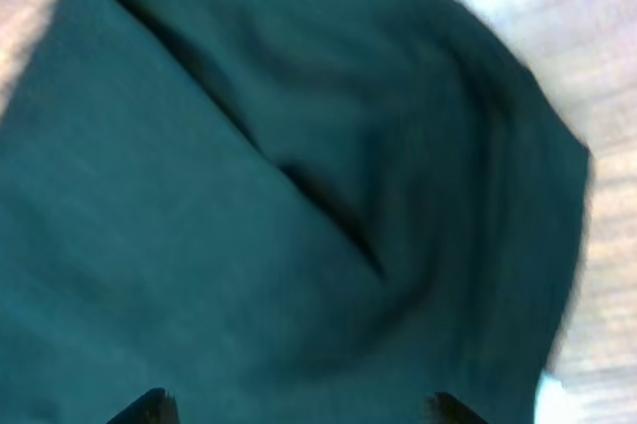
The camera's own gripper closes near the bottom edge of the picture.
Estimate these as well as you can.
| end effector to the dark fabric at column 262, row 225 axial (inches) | 3.7 |
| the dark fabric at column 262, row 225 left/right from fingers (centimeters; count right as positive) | -1.3 |
